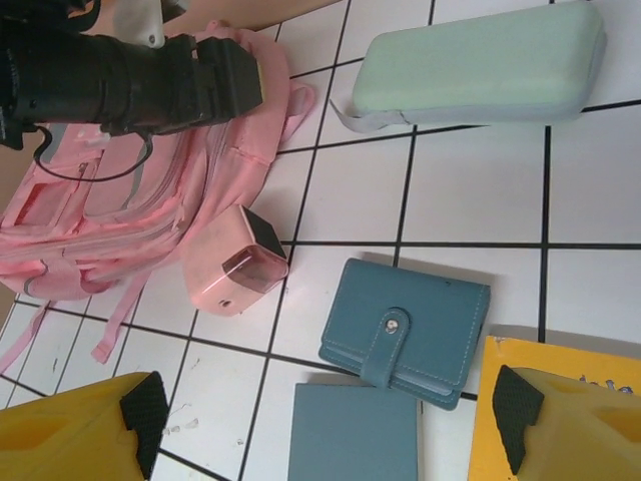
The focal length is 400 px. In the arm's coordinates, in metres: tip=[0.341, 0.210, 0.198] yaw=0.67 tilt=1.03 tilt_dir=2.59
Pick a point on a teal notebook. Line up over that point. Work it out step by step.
Teal notebook: pixel (355, 433)
Spot straight below the gripper: (479, 422)
Error right in the image: about -0.080 m
Error up in the image: about -0.003 m
Image right, in the arm's axes = (cos(yaw), sin(yaw)) = (cos(0.67), sin(0.67)) = (0.784, 0.621)
Image up, in the arm's axes = (-sin(yaw), cos(yaw)) = (-0.621, 0.784)
Move = error right * image right + error up * image up = -0.080 * (0.784, 0.621) + (-0.003) * (-0.621, 0.784) = (-0.061, -0.052) m
Target = tip + move = (0.341, 0.210) + (-0.061, -0.052) = (0.280, 0.158) m
Length of the move = sqrt((-0.061)^2 + (-0.052)^2) = 0.080 m
Lined up to begin with (within 0.02 m)? 0.080 >= 0.02, so no
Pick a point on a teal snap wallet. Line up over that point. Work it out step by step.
Teal snap wallet: pixel (404, 328)
Spot straight below the gripper: (479, 422)
Error right in the image: about -0.035 m
Error up in the image: about 0.059 m
Image right, in the arm's axes = (cos(yaw), sin(yaw)) = (cos(0.67), sin(0.67)) = (0.784, 0.621)
Image up, in the arm's axes = (-sin(yaw), cos(yaw)) = (-0.621, 0.784)
Move = error right * image right + error up * image up = -0.035 * (0.784, 0.621) + 0.059 * (-0.621, 0.784) = (-0.064, 0.025) m
Target = tip + move = (0.341, 0.210) + (-0.064, 0.025) = (0.277, 0.235) m
Length of the move = sqrt((-0.064)^2 + 0.025^2) = 0.069 m
Lined up to begin with (within 0.02 m)? 0.069 >= 0.02, so no
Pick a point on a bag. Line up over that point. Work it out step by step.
Bag: pixel (76, 237)
Spot straight below the gripper: (479, 422)
Error right in the image: about -0.375 m
Error up in the image: about 0.198 m
Image right, in the arm's axes = (cos(yaw), sin(yaw)) = (cos(0.67), sin(0.67)) = (0.784, 0.621)
Image up, in the arm's axes = (-sin(yaw), cos(yaw)) = (-0.621, 0.784)
Move = error right * image right + error up * image up = -0.375 * (0.784, 0.621) + 0.198 * (-0.621, 0.784) = (-0.417, -0.078) m
Target = tip + move = (0.341, 0.210) + (-0.417, -0.078) = (-0.076, 0.132) m
Length of the move = sqrt((-0.417)^2 + (-0.078)^2) = 0.424 m
Lined up to begin with (within 0.02 m)? 0.424 >= 0.02, so no
